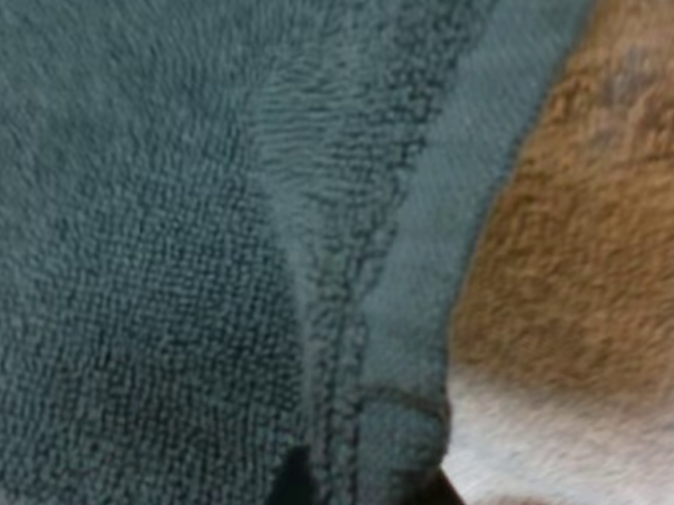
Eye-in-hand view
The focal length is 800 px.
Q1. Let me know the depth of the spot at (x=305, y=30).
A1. Approx. 16.2 cm.

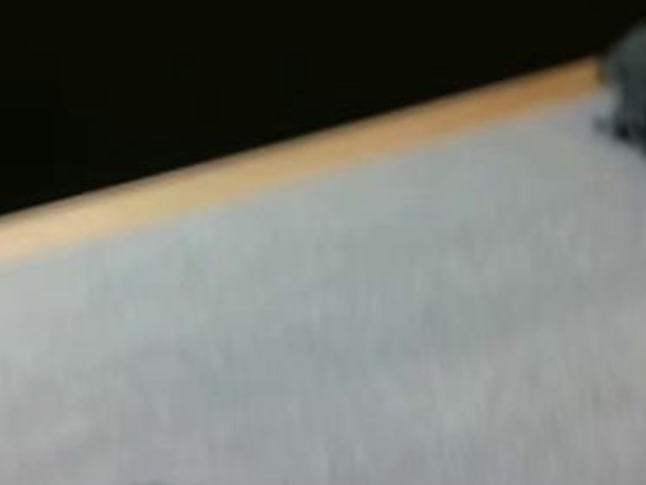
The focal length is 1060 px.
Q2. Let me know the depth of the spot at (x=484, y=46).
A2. Approx. 134.6 cm.

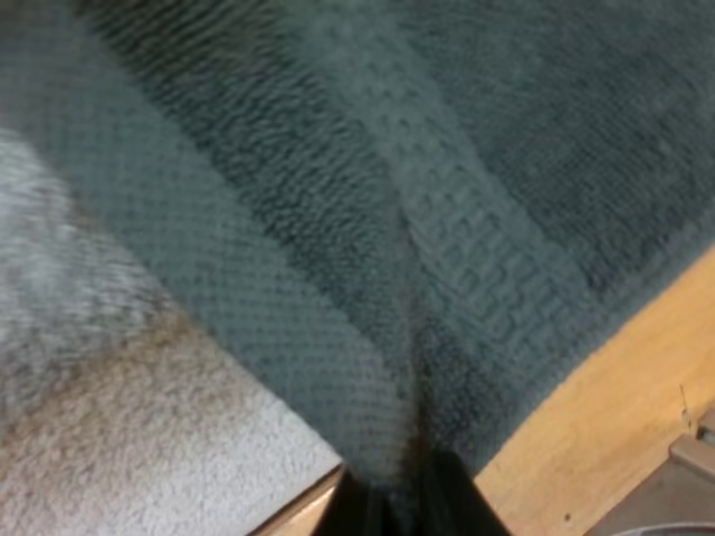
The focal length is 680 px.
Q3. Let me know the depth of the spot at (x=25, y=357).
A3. Approx. 14.3 cm.

